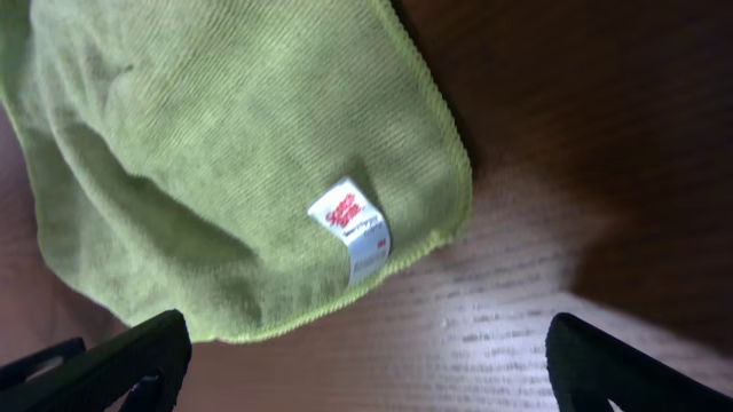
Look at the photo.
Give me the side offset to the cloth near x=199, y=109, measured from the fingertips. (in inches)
2.9 inches to the left
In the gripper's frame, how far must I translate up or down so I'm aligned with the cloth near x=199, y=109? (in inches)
1.6 inches up
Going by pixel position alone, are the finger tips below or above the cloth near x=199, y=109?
below
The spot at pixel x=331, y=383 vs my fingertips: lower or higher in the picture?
lower
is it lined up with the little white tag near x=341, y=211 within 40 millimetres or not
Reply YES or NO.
YES
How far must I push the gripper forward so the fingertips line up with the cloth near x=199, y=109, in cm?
9.6 centimetres
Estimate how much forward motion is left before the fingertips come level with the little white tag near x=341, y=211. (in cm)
4.7 centimetres
